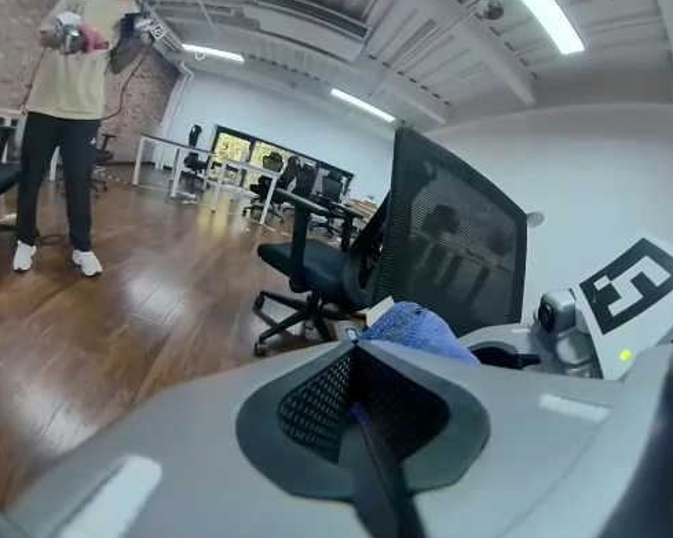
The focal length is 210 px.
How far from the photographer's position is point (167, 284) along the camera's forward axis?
107.1cm

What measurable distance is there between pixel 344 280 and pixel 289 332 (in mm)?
542

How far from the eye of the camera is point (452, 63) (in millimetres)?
1680

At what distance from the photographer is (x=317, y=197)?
4.027m

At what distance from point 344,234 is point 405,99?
3.032 metres

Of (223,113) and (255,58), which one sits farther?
(223,113)

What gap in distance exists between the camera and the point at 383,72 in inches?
91.00

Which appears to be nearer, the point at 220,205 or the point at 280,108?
the point at 220,205

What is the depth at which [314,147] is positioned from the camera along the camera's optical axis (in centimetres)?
423.1

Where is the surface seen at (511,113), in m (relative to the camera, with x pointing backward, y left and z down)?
(-1.634, -2.172, -1.876)

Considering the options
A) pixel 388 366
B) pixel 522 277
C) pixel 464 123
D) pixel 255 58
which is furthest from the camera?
pixel 255 58

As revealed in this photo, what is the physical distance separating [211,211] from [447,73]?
3874 millimetres

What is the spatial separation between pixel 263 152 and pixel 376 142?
267.0 cm

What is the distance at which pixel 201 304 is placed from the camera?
1068 mm

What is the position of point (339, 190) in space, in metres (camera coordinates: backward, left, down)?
(-3.803, -0.043, -1.506)

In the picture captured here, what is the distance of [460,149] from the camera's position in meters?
2.575

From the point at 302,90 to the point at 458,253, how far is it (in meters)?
4.707

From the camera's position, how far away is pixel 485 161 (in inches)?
84.15

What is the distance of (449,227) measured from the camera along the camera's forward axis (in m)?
0.344

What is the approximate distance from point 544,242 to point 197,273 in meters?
2.908

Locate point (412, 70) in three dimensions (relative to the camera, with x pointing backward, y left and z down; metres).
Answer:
(-2.165, -1.111, -2.950)

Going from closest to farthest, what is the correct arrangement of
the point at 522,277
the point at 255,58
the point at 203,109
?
the point at 522,277
the point at 255,58
the point at 203,109

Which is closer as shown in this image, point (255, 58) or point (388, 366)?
point (388, 366)
